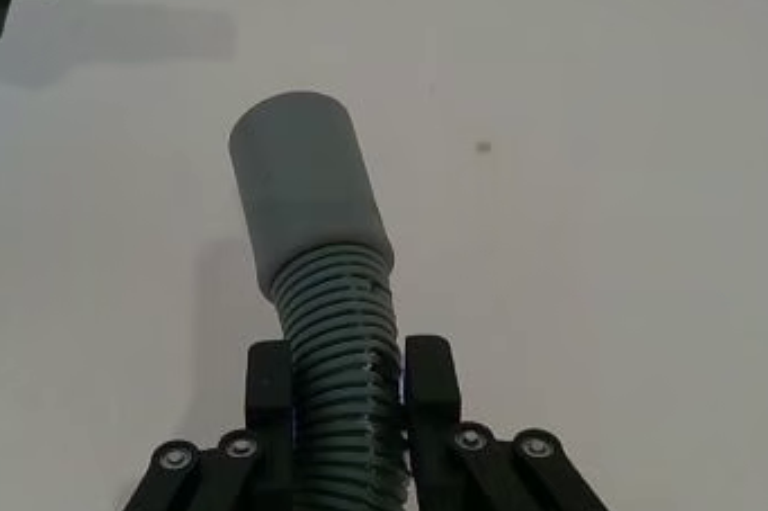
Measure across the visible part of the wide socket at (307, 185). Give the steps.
Physical size ≈ 2.8 cm
Edge pixels: (242, 204), (365, 169)
Size in the image = √((365 − 242)² + (204 − 169)²) = 128 px
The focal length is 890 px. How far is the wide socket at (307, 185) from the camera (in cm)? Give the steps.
Distance = focal length × physical size ÷ size in the image = 890 × 2.8 ÷ 128 = 19.5 cm
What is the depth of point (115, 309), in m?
0.262
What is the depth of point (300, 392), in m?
0.172
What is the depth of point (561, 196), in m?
0.274
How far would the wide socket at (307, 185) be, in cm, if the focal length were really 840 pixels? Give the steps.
Distance = focal length × physical size ÷ size in the image = 840 × 2.8 ÷ 128 = 18.4 cm
